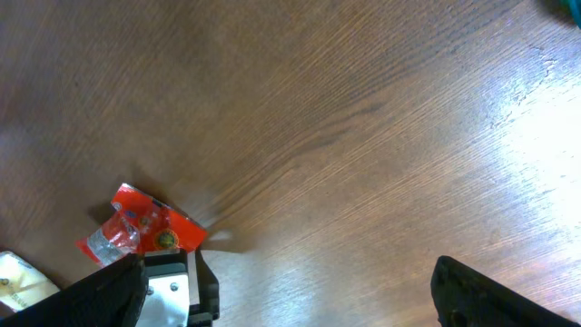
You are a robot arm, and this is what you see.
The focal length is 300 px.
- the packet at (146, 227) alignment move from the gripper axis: Left 0.173 m / down 0.149 m
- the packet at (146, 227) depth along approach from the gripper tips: 0.219 m
